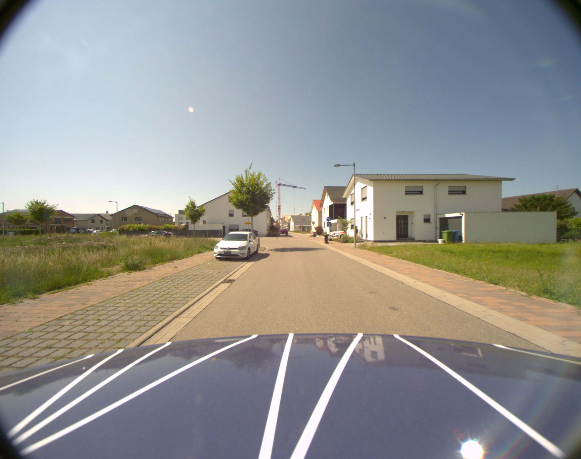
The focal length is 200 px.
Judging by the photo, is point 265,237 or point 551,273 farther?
point 265,237

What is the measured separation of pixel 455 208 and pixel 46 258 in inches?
1230

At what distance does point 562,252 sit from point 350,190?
17.4 m

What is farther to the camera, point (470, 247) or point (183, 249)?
point (470, 247)

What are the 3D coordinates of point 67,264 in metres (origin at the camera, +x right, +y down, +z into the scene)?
(-8.11, 1.18, 7.37)

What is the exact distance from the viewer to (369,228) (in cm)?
1969

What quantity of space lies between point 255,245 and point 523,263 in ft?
54.1

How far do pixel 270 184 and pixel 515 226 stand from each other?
19.2 m

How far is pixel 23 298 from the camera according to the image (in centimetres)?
451

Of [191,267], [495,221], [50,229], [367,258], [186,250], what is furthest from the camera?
[50,229]

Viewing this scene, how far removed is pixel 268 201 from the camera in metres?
17.0

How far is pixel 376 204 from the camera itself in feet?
61.2

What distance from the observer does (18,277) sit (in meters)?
5.14

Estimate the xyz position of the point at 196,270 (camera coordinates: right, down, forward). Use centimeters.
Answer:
(-389, 160, 835)

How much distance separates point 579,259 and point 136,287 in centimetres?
2387

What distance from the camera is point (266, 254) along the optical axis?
14150mm

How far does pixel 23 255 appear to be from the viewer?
12.3 metres

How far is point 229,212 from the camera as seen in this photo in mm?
40209

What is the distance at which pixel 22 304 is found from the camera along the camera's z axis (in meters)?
4.40

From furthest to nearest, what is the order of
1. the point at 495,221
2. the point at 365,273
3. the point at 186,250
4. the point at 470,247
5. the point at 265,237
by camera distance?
the point at 265,237, the point at 495,221, the point at 470,247, the point at 186,250, the point at 365,273

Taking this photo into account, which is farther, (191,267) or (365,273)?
(191,267)

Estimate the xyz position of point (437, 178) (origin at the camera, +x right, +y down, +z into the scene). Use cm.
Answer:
(1336, -484, 1872)

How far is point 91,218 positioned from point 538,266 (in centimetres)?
11195
